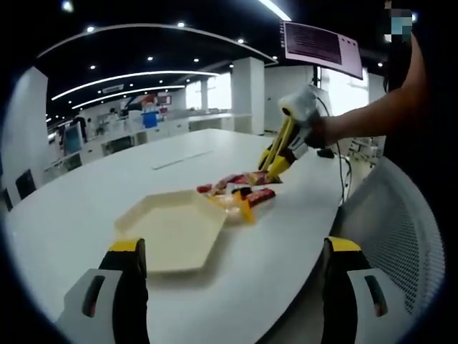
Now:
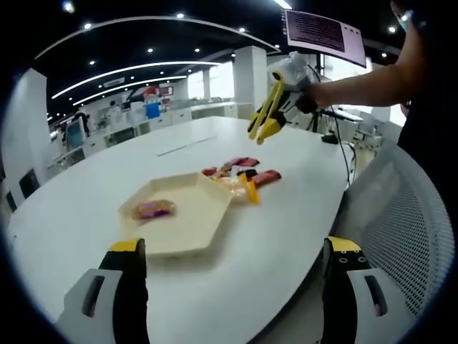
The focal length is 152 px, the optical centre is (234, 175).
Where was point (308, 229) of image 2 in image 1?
[301, 248]
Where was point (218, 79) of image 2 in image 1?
[216, 89]
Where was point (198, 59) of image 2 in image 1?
[197, 69]
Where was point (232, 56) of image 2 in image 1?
[230, 67]
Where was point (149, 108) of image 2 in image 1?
[146, 117]
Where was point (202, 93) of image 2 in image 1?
[199, 103]
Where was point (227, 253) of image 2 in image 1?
[222, 272]
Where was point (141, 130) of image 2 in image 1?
[138, 139]
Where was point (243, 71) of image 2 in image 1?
[241, 82]
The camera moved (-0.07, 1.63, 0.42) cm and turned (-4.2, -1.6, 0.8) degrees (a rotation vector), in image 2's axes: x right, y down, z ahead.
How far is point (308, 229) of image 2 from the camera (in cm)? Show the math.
Match in image 1: (301, 248)
Lens distortion: too large to triangulate
Depth by eye: about 21.6 cm
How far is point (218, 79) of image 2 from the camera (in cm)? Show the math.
Match in image 1: (216, 89)
Lens distortion: too large to triangulate
Depth by eye: about 493.2 cm
